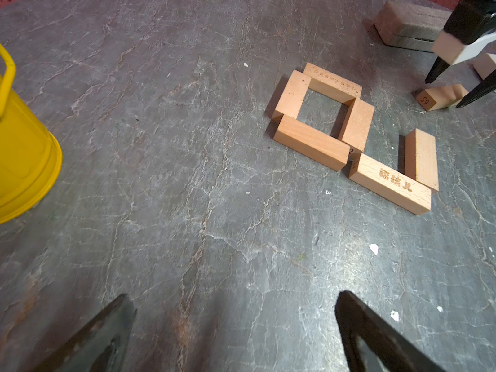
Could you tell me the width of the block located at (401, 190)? 3 centimetres, roughly.
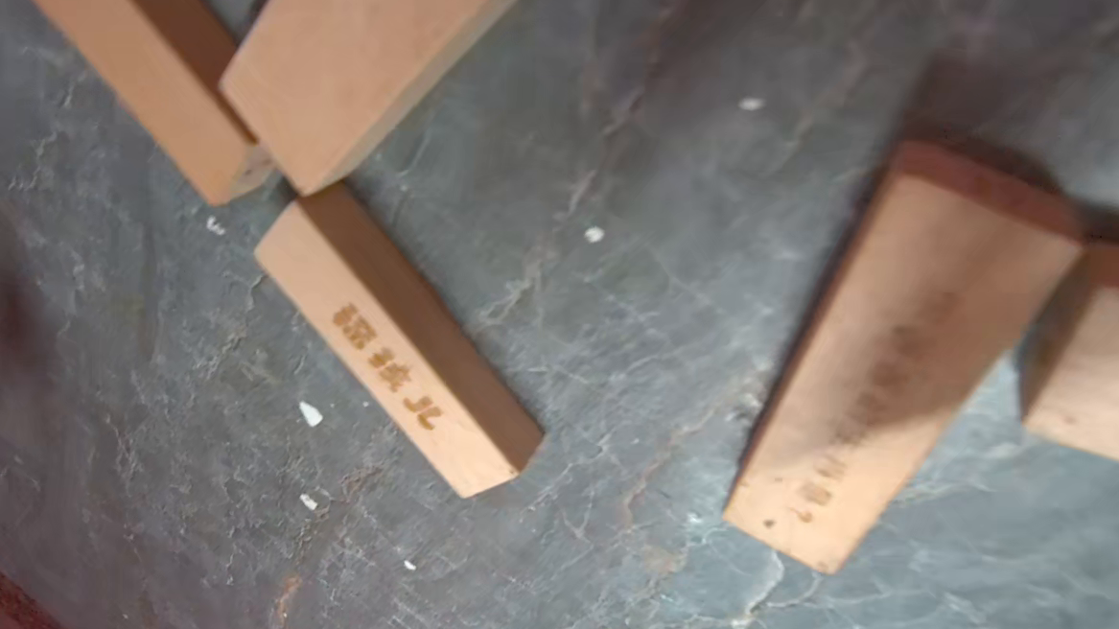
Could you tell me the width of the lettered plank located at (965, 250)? 3 centimetres, roughly.
